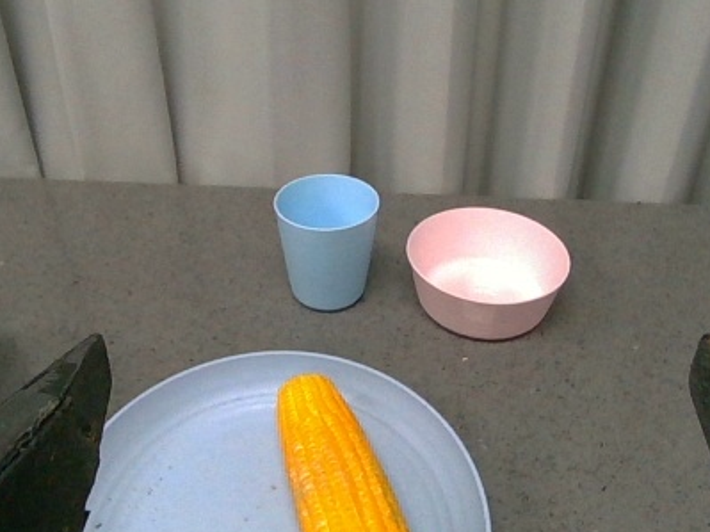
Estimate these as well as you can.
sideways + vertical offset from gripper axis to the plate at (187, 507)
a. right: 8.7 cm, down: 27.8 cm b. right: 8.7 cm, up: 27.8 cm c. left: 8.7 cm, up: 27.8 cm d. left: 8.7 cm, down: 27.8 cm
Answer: d
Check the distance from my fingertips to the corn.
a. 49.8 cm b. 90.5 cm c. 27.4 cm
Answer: c
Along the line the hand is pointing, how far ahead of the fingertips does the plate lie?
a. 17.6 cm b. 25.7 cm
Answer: a
